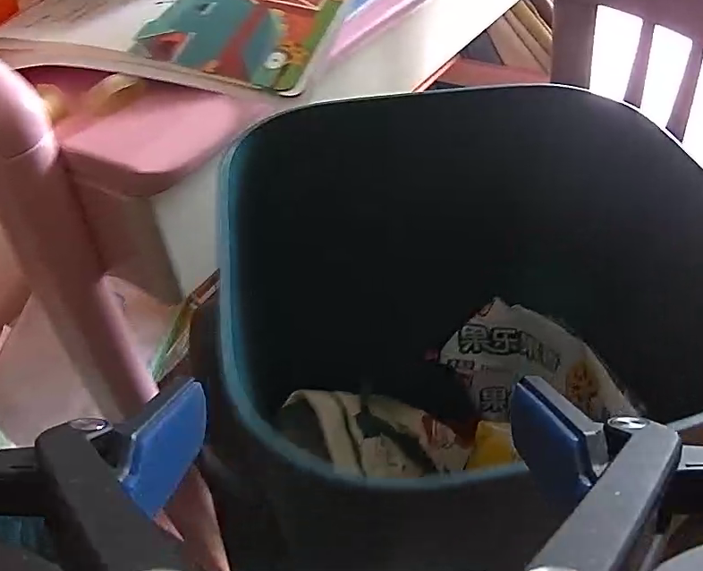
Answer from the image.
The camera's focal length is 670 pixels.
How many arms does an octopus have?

An octopus has eight arms.

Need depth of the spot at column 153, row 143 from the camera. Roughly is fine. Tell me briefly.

About 327 mm from the camera.

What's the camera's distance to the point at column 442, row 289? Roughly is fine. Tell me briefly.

Around 411 mm.

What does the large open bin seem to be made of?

Plastic, by the look of it.

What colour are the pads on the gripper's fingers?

The pads on the gripper's fingers are blue.

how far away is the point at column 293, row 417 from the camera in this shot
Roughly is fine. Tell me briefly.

Estimated at 329 mm.

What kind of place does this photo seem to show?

It looks like an indoor room with pink furniture and picture books, possibly a child's room.

